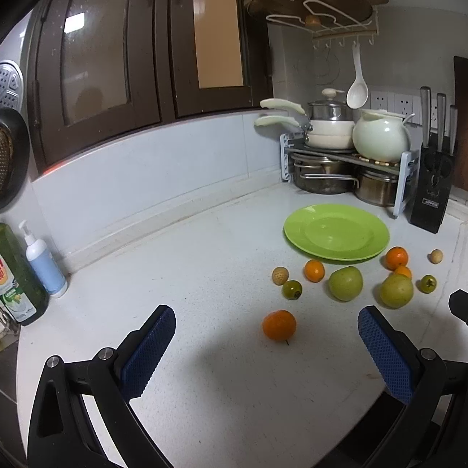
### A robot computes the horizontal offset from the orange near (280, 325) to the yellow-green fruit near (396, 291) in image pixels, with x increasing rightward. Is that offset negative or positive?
positive

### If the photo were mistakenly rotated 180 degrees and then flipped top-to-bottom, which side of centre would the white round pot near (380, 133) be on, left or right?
left

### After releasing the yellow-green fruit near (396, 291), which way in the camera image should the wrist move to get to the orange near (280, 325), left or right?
left

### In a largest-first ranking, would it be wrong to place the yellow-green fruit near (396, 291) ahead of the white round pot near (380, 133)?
yes

